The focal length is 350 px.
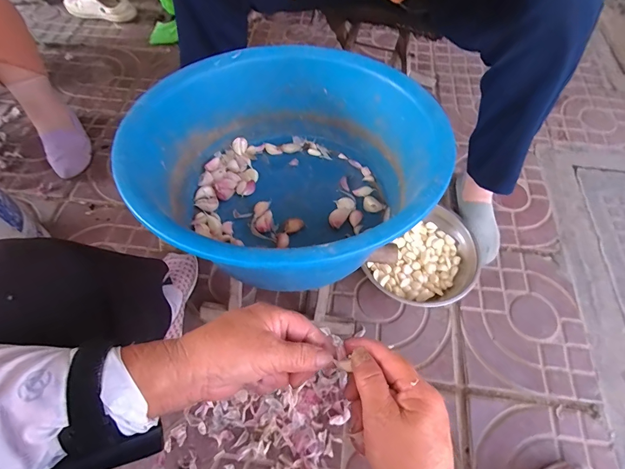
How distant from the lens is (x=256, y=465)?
1.883ft

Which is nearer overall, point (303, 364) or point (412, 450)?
point (412, 450)

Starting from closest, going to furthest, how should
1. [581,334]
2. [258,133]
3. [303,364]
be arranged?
1. [303,364]
2. [258,133]
3. [581,334]

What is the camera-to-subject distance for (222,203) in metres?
0.481

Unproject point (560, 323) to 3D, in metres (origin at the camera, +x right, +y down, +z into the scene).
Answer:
(0.498, 0.179, 0.701)

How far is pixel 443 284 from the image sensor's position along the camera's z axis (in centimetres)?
71.9

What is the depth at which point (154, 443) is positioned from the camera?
28.1 cm

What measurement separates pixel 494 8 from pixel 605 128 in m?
0.698

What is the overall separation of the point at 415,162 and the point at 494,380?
48.8 cm

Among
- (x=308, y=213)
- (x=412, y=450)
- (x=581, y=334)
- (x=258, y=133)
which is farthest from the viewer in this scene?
(x=581, y=334)

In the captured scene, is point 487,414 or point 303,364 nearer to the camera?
point 303,364

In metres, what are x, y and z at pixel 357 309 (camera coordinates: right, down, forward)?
(0.092, 0.152, 0.707)

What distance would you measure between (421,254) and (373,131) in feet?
1.144

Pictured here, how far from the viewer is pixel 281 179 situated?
51.4cm

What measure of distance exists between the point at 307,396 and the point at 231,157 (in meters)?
0.429

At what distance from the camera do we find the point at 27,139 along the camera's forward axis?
0.901 metres

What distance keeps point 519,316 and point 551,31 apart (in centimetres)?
51.3

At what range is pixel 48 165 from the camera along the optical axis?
2.803ft

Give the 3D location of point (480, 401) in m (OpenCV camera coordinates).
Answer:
(0.306, 0.304, 0.634)

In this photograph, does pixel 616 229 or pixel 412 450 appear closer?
pixel 412 450

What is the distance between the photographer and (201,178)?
19.02 inches

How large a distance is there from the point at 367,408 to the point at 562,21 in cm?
56.2

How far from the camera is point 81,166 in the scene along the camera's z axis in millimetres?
835
